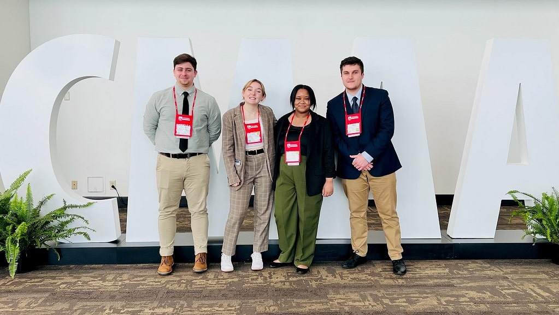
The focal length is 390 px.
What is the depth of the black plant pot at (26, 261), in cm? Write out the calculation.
Edges: (25, 250), (25, 272)
Physical size ≈ 16.7 cm
Size in pixels = 272 − 250 = 22 px
Distance from the camera = focal length × physical size ÷ size in pixels = 390 × 16.7 ÷ 22 = 296.0 cm
